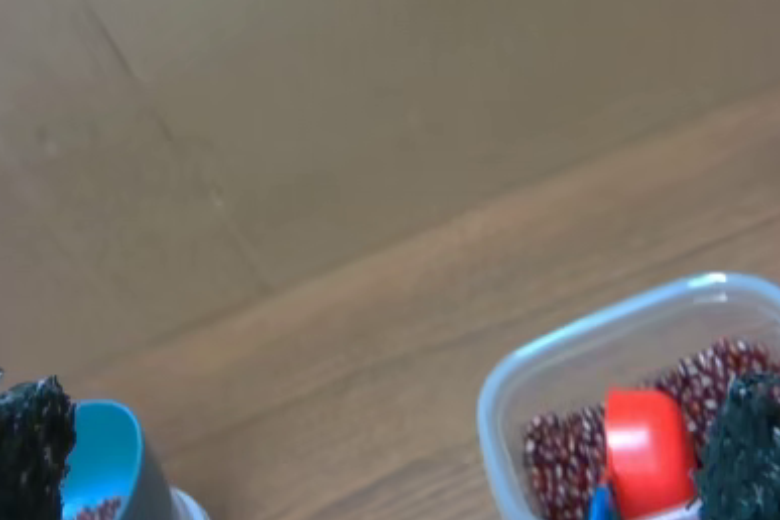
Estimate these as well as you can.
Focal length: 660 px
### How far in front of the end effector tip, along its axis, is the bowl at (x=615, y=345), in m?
0.200 metres ahead.

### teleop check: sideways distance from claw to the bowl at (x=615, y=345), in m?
Maybe 0.111 metres to the right.

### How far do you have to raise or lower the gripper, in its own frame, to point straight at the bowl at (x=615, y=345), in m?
Go 0.147 metres down.

